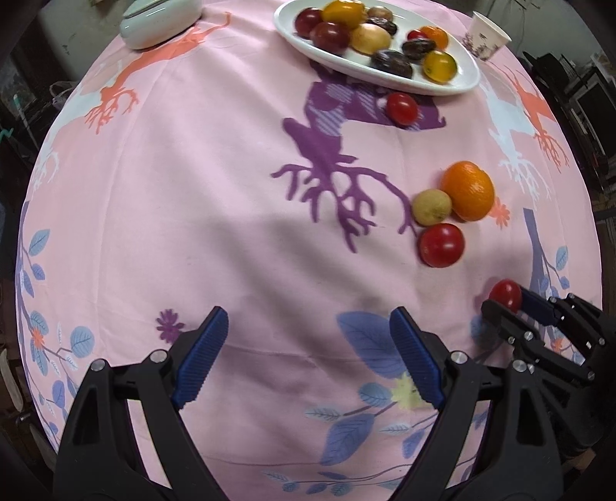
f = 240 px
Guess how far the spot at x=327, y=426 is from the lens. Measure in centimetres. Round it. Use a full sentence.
The depth of the spot at x=327, y=426 is 13 centimetres.
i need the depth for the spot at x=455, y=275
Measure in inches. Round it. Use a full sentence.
From the lens, the spot at x=455, y=275 is about 6 inches away.
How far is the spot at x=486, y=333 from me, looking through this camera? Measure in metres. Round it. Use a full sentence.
Seen from the camera, the spot at x=486, y=333 lies at a depth of 0.15 metres.
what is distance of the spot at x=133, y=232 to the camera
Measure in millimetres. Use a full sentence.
Looking through the camera, the spot at x=133, y=232 is about 147 millimetres away.
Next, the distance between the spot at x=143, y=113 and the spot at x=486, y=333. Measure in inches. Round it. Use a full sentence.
A string stretched from the spot at x=143, y=113 to the spot at x=486, y=333 would measure 15 inches.
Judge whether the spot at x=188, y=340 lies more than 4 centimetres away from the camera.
yes
